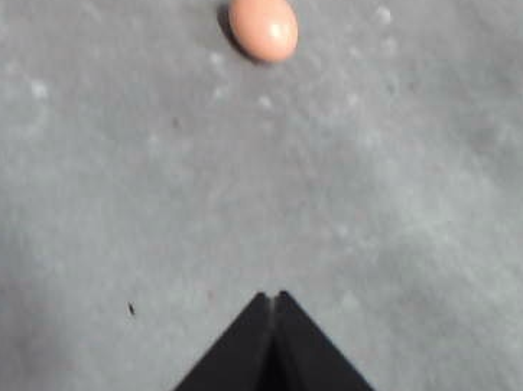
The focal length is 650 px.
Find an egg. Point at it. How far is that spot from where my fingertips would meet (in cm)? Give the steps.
Where the fingertips would meet: at (279, 309), depth ≈ 12.3 cm
Egg: at (263, 22), depth ≈ 44.7 cm
Forward = object depth - fingertip depth = 44.7 - 12.3 = 32.4 cm
Right of the fingertips ≈ -0.8 cm
Down from the fingertips ≈ -11.8 cm
Total distance = sqrt(forward^2 + right^2 + down^2) = sqrt(32.4^2 + (-0.8)^2 + (-11.8)^2) = 34.5 cm
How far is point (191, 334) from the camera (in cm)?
33.6
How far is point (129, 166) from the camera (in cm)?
37.5
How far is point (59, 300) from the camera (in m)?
0.316
